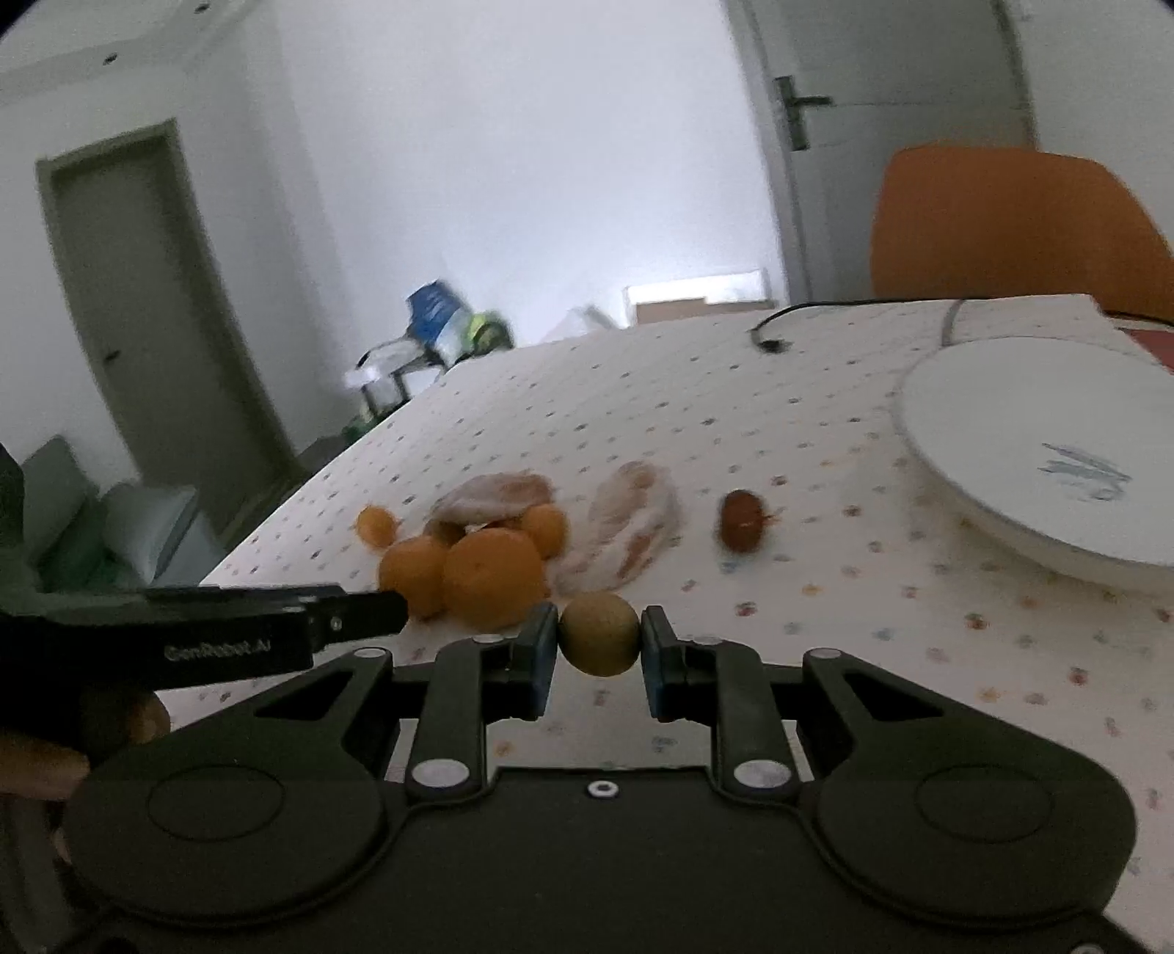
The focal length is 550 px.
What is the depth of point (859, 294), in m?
1.454
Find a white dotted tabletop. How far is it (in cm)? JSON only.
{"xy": [844, 632], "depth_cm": 17.3}
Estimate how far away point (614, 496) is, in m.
0.258
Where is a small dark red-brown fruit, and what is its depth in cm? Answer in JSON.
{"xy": [743, 520], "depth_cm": 21.5}
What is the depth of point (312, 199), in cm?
182.9
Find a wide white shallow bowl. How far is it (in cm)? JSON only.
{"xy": [1043, 434], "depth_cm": 21.8}
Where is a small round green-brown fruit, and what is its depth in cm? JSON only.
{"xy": [599, 633], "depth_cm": 12.2}
